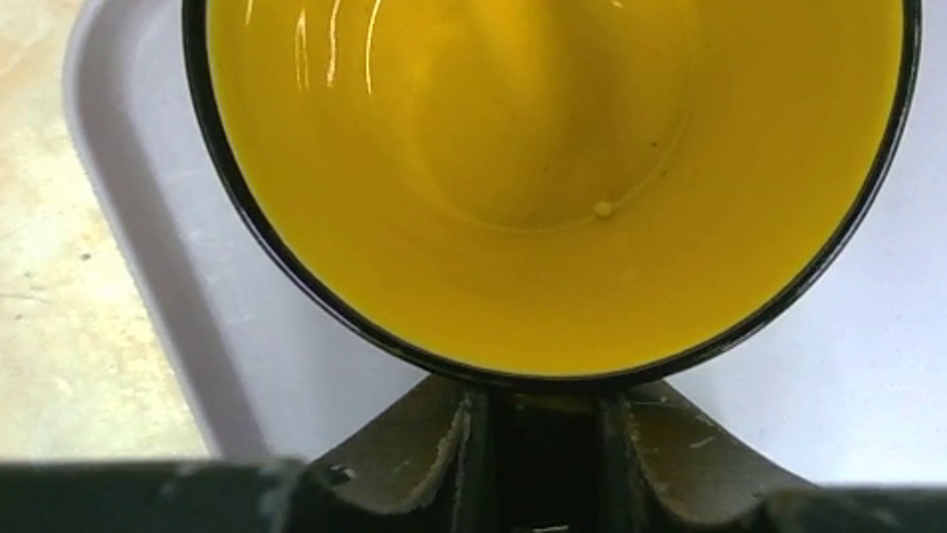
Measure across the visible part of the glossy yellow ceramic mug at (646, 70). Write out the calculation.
Real size ≈ 8.8 cm
Opposite edges: (189, 70), (914, 70)
Size in the image = 914 - 189 = 725 px
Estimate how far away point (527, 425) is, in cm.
11.2
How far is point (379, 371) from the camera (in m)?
0.188
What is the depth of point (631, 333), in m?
0.107
